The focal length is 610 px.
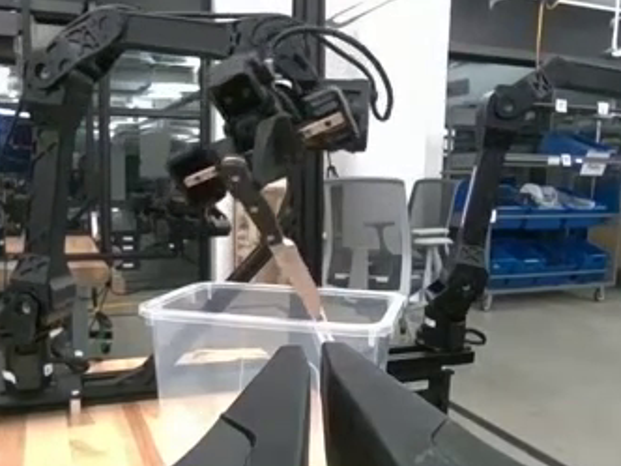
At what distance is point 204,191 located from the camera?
52.7cm

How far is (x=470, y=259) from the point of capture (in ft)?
2.88

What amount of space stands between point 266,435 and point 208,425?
58.0 centimetres

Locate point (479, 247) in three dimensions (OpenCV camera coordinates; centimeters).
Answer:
(23.9, 2.3, 88.3)

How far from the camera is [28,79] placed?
645 mm

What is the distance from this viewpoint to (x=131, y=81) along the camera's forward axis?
449.3 cm

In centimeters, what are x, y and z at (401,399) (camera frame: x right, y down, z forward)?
(1.2, 2.2, 8.1)

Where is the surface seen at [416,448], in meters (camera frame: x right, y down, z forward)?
(0.012, 0.024, 0.067)

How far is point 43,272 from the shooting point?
67.3 centimetres

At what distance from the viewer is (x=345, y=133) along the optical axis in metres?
0.57

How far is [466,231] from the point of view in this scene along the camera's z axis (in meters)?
0.88

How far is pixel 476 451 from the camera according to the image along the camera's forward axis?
6.7cm

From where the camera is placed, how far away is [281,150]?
55.1 centimetres
